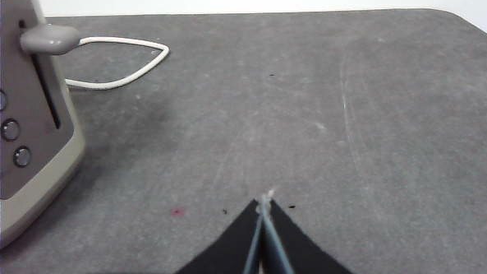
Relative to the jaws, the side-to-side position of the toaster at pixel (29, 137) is 6 inches to the left.
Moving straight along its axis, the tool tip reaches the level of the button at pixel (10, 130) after 4 inches.
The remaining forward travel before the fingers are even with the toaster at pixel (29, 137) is 4 inches.
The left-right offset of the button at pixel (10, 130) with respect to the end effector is 6 inches to the left.
